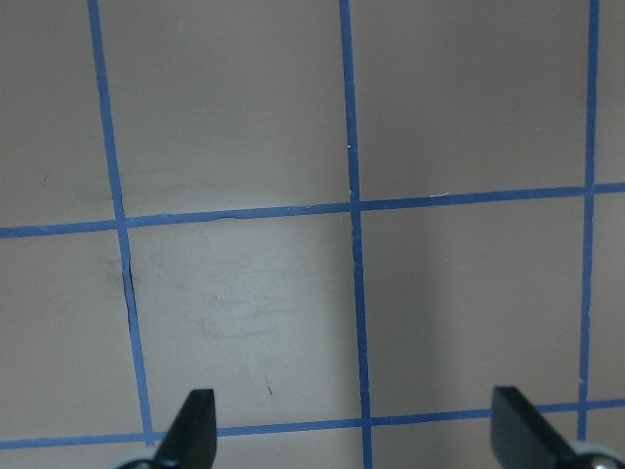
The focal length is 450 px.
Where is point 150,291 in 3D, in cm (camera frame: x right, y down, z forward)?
(-17.3, 6.1, 47.2)

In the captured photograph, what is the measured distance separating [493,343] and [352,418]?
17.4cm

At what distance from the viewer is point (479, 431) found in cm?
50.0

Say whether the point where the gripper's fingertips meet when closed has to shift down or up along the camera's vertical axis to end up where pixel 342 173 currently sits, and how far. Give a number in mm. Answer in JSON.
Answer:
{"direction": "up", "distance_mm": 119}

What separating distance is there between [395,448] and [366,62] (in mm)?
413

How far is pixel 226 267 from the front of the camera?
46.9cm

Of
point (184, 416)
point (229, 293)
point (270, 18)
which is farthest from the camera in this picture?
point (229, 293)

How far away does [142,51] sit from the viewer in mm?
436

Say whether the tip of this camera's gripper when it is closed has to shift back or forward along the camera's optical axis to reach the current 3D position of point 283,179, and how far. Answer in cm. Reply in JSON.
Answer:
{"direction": "forward", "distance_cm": 29.6}

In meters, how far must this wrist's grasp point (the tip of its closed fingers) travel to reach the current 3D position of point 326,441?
0.380

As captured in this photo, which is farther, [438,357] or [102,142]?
[438,357]

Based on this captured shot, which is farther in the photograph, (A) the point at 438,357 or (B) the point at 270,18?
(A) the point at 438,357

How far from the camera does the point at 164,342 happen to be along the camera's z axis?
0.481m

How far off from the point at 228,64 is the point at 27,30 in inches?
7.65

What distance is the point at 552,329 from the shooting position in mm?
483

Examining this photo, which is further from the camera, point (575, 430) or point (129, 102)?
point (575, 430)

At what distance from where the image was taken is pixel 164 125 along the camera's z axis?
17.59 inches

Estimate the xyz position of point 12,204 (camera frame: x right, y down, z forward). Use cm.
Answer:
(-30.9, -3.0, 45.7)

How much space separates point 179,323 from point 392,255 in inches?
9.27

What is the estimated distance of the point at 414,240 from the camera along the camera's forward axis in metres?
0.467

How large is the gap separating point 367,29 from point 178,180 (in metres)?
0.237

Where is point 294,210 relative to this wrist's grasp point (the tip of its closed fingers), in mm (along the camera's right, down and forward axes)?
(-35, -82, 301)

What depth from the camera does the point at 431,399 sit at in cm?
49.3

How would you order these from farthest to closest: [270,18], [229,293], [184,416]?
[229,293]
[270,18]
[184,416]

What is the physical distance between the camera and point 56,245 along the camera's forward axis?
0.464 m

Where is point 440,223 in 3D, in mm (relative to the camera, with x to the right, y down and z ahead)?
(128, -11, 465)

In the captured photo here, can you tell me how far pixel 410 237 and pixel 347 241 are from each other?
66 millimetres
